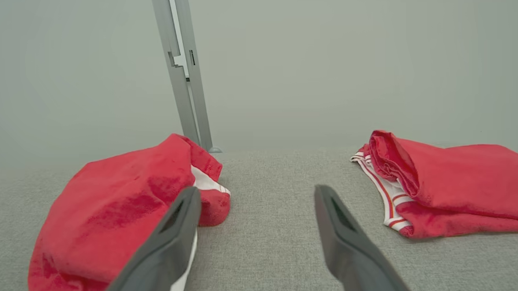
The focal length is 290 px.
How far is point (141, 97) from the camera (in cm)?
76.3
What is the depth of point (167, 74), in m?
0.729
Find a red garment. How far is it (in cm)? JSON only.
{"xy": [111, 204], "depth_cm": 22.8}
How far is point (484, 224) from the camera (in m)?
0.257
